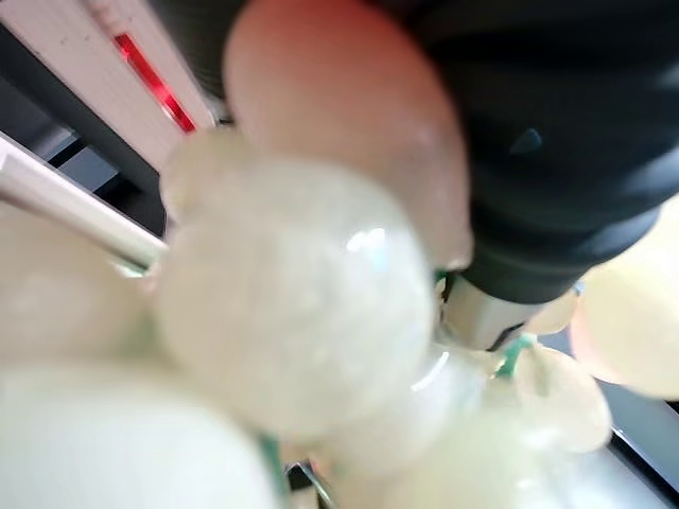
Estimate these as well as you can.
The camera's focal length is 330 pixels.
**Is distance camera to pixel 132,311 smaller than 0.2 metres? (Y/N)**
Y

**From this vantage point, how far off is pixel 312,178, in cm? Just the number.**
8.3

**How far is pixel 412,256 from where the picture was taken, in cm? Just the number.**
8.9

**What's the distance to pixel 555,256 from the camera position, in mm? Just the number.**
65

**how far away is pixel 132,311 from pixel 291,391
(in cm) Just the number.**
5.5

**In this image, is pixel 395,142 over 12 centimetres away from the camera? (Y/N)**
N

